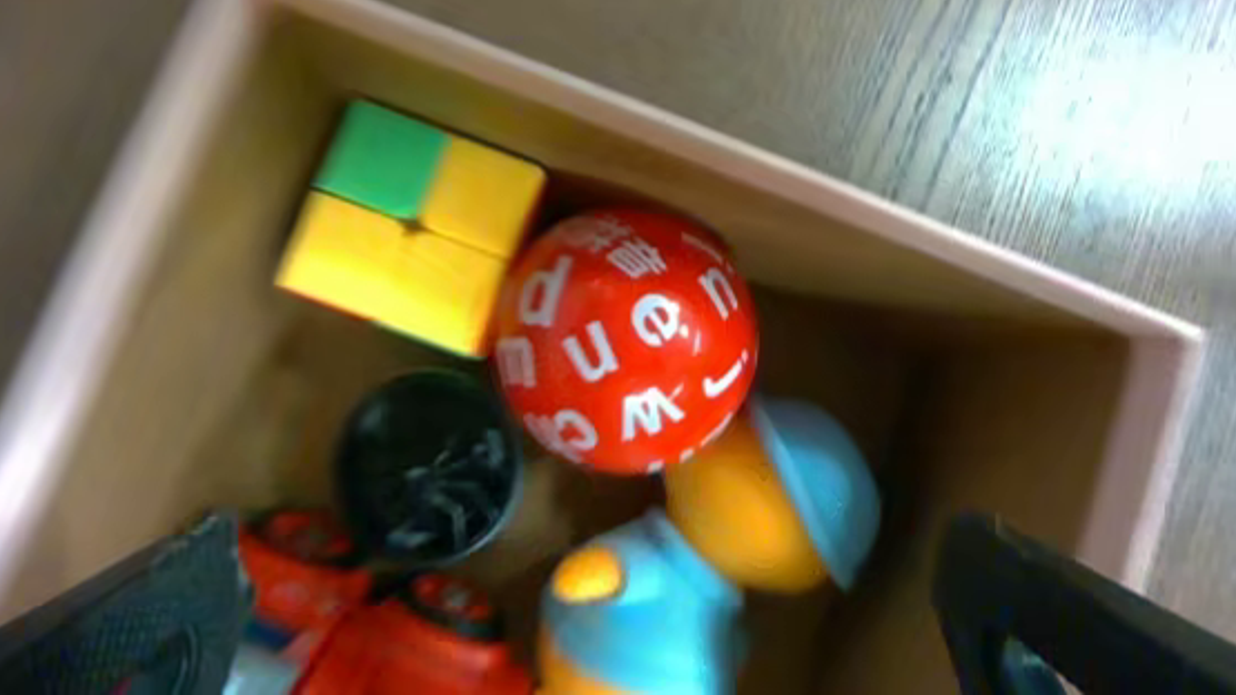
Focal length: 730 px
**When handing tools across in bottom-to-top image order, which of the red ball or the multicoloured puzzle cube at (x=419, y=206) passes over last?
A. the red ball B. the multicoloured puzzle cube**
B. the multicoloured puzzle cube

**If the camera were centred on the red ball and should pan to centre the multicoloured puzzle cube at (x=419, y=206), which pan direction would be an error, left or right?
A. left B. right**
B. right

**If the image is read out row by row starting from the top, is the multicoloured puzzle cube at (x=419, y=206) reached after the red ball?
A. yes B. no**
B. no

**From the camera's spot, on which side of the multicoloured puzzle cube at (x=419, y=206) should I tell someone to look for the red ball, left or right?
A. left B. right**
B. right

